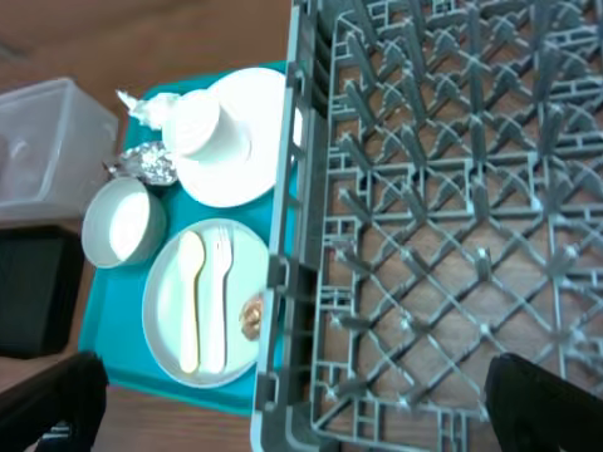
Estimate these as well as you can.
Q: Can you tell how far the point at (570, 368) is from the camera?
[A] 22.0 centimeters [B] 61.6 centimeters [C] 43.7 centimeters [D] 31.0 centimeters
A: [D]
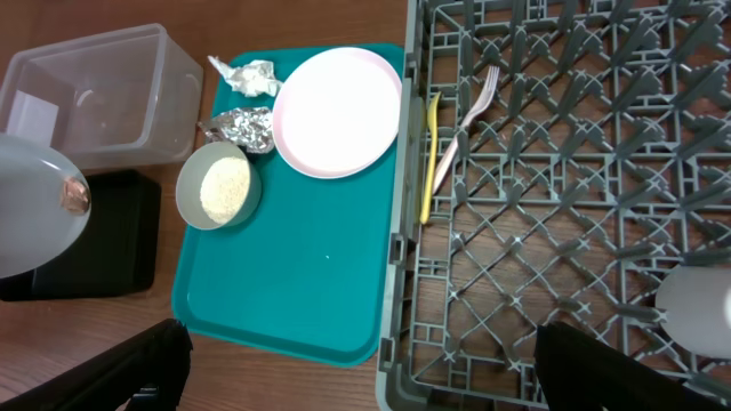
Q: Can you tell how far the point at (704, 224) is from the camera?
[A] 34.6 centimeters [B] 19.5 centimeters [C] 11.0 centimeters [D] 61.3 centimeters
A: [A]
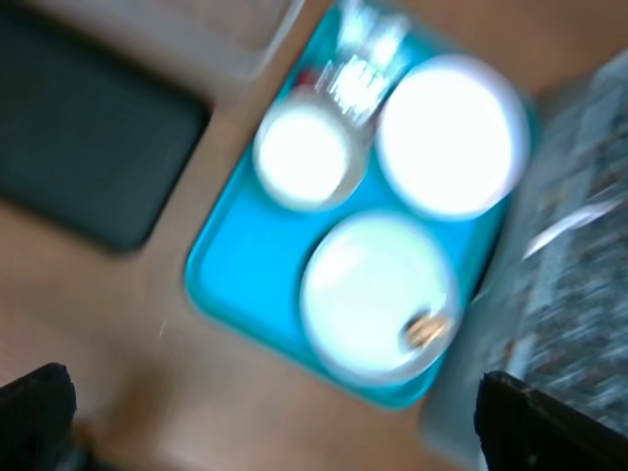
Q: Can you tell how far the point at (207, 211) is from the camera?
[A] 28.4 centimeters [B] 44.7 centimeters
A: [B]
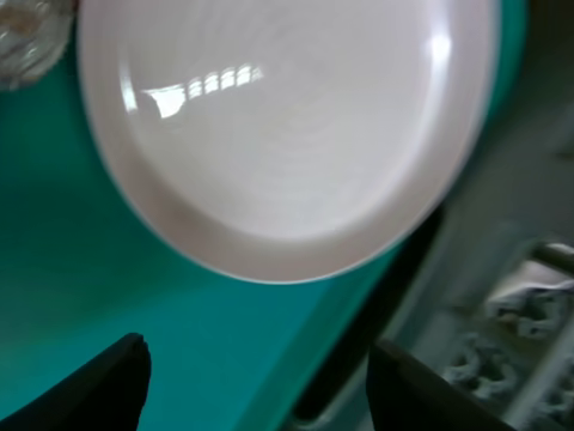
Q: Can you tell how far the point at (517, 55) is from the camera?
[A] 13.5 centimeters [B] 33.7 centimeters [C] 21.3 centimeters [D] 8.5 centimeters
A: [C]
